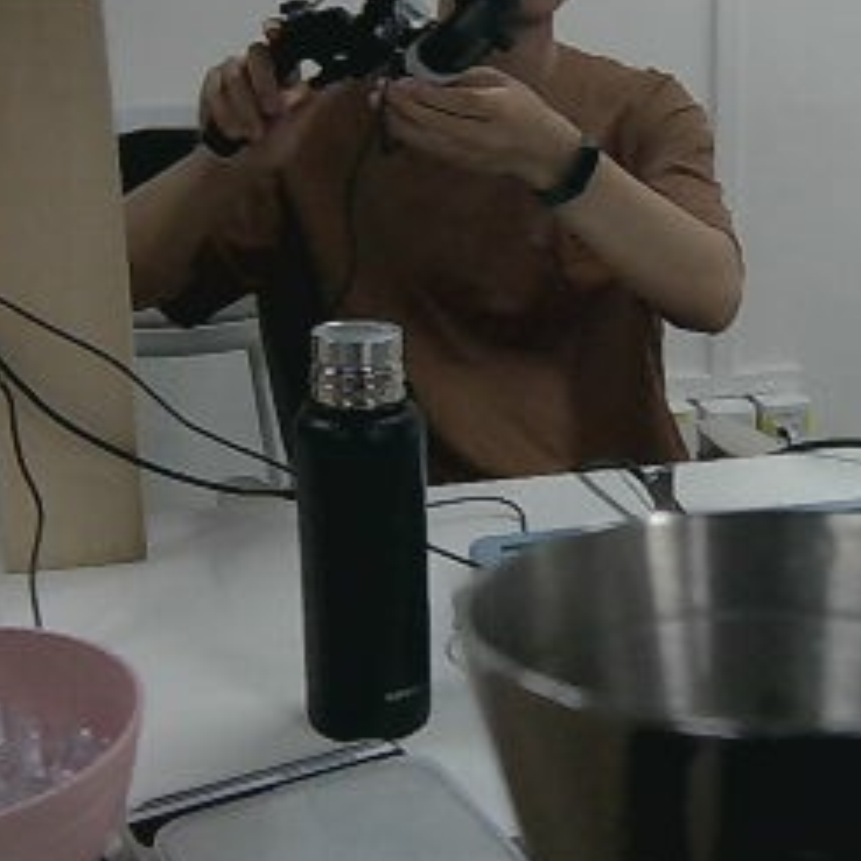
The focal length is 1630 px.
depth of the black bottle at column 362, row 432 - 84.6 cm.
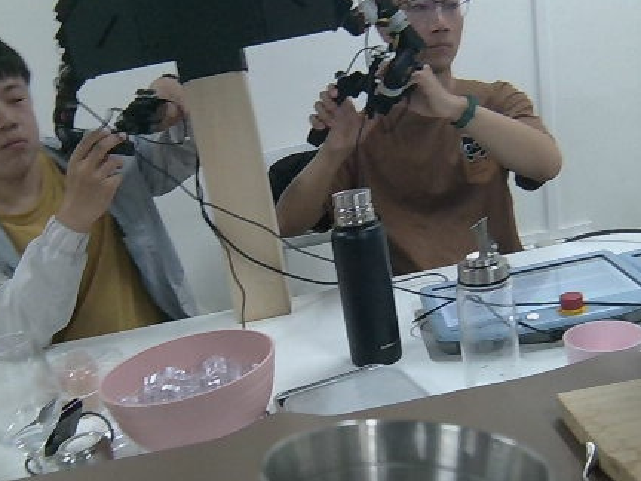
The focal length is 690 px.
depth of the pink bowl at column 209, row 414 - 68.6 cm.
